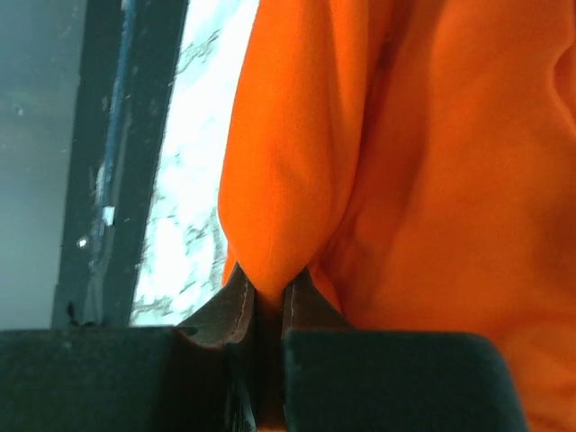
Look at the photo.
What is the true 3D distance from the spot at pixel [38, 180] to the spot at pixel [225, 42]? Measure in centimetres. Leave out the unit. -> 29
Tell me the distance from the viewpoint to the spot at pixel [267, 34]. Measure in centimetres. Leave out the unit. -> 11
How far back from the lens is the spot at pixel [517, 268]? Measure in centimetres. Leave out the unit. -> 12
